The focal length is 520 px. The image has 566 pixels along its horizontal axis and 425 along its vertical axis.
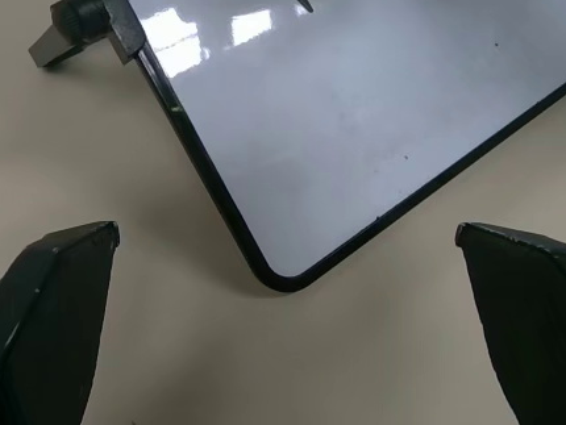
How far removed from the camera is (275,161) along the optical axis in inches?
6.44

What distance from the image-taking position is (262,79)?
162 millimetres

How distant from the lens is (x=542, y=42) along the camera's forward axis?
0.221 meters

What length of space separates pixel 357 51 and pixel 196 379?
0.118 metres

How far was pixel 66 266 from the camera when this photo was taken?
0.075m

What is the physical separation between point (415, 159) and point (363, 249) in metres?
0.038

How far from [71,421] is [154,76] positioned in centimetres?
10.1

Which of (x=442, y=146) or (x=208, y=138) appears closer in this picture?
(x=208, y=138)

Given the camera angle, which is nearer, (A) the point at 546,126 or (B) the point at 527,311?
(B) the point at 527,311

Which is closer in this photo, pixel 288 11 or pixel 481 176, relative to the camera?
pixel 288 11

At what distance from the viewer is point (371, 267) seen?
0.580ft

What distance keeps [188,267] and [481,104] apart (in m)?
0.127

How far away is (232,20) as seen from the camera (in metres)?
0.157

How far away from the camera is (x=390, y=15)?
18.5 cm

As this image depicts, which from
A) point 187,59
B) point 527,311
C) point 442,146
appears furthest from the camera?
point 442,146

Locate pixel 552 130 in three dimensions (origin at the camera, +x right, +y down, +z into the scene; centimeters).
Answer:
(11.0, -3.4, 21.9)

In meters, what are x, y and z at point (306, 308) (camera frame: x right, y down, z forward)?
(0.007, 0.030, 0.166)

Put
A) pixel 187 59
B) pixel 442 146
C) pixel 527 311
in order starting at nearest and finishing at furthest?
1. pixel 527 311
2. pixel 187 59
3. pixel 442 146

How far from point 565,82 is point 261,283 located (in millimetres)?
160

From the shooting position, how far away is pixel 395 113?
0.606 ft

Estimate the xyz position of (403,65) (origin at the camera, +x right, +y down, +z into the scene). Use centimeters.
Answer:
(4.3, -5.3, 18.7)

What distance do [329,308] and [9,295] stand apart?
4.50 inches

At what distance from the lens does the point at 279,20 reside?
6.49 inches
